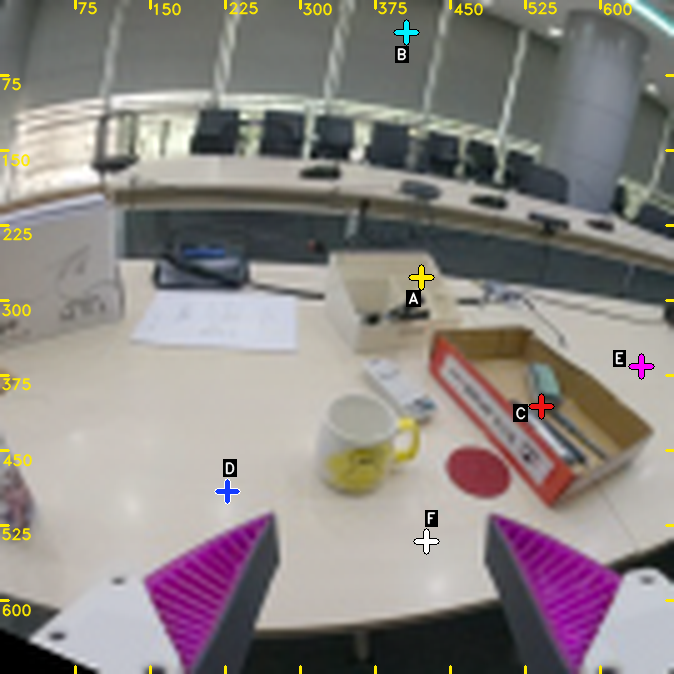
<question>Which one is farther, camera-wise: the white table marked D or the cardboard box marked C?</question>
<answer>the cardboard box</answer>
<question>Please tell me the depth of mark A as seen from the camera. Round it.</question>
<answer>roughly 86 centimetres</answer>
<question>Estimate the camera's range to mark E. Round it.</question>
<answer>roughly 85 centimetres</answer>
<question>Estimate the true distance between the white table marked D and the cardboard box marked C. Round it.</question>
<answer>roughly 50 centimetres</answer>
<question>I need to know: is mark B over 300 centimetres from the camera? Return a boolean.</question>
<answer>true</answer>
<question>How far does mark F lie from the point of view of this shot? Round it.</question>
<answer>roughly 43 centimetres</answer>
